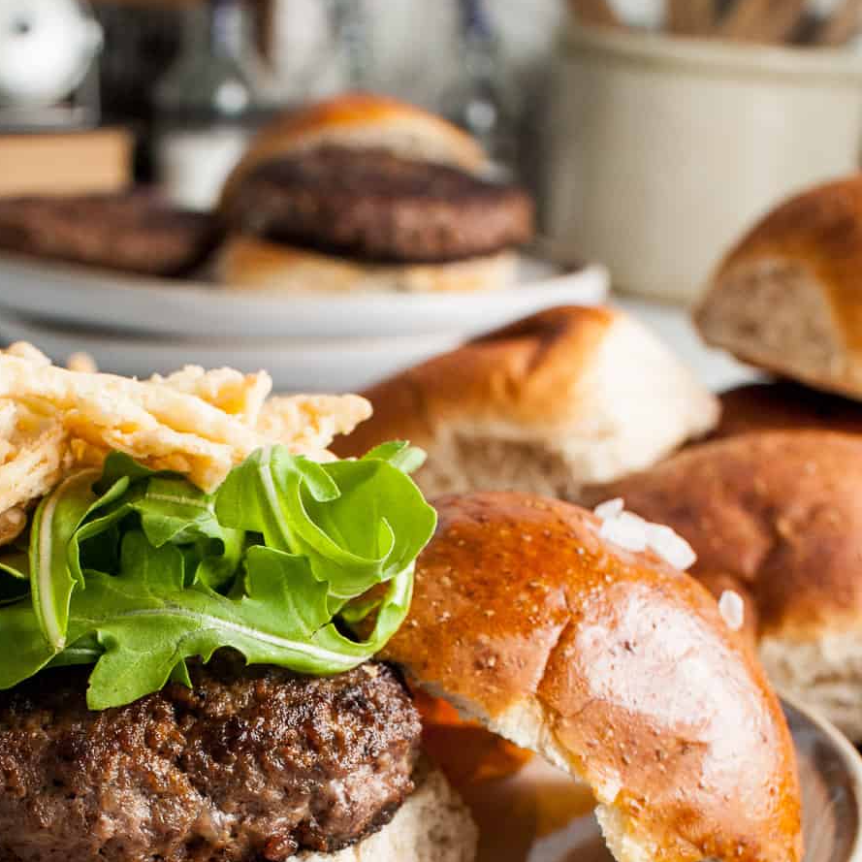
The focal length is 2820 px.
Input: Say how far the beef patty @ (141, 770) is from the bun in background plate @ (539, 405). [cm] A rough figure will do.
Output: 19
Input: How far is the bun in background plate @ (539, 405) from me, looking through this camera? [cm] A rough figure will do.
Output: 59
